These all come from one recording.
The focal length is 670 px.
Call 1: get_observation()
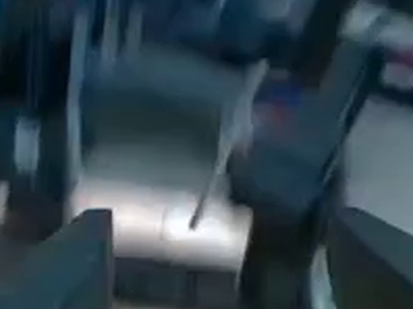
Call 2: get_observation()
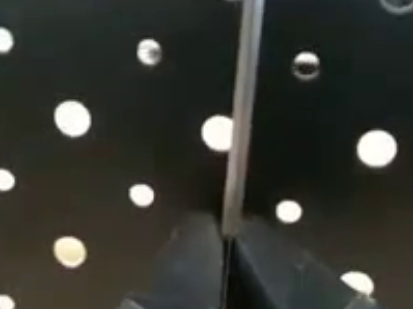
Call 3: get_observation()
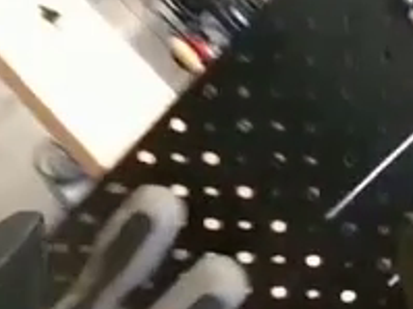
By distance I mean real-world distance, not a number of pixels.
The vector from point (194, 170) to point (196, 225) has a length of 3cm.
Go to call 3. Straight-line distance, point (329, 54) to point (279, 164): 6cm.
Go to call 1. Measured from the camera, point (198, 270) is 58cm away.
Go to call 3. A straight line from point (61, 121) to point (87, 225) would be 63cm long.
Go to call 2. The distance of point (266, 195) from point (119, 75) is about 3cm.
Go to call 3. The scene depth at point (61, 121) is 99cm.
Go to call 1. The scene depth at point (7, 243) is 57cm.
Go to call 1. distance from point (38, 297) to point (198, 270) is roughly 51cm
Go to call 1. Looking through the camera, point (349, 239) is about 10cm away.
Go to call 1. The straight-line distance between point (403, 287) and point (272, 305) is 48cm.
